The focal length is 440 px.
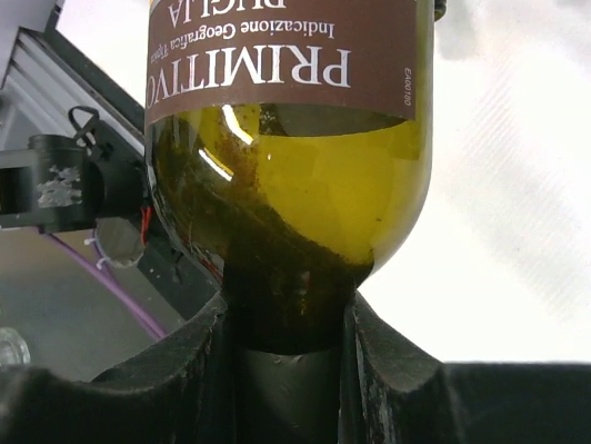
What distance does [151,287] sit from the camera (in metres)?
0.516

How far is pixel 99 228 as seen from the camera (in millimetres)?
554

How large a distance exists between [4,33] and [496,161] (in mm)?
629

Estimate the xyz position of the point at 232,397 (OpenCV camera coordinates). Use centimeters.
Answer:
(-1.7, 4.7, 11.7)

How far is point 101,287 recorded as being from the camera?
0.560 m

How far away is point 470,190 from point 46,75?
0.556 metres

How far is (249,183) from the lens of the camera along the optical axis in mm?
92

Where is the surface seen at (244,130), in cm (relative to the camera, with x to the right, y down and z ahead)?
(-1.0, -1.8, 8.8)

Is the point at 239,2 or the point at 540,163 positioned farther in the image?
the point at 540,163

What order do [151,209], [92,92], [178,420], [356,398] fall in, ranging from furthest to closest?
[92,92]
[151,209]
[356,398]
[178,420]

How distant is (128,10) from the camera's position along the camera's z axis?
49.9 cm

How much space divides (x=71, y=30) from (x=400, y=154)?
23.01 inches

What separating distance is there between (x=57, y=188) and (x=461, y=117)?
1.126 ft

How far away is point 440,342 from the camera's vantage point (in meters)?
0.357

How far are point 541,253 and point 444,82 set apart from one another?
0.149 meters

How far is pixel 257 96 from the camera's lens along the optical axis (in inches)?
3.34

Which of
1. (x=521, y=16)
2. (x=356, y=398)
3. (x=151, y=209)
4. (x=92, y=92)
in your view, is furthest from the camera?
(x=92, y=92)

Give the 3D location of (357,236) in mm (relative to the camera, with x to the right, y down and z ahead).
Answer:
(14, 3, 100)

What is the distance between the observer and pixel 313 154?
3.58 inches

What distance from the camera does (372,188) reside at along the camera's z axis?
0.098 metres

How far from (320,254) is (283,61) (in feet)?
0.137

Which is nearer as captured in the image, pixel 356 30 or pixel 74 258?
pixel 356 30

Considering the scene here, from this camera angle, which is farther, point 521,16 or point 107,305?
point 107,305
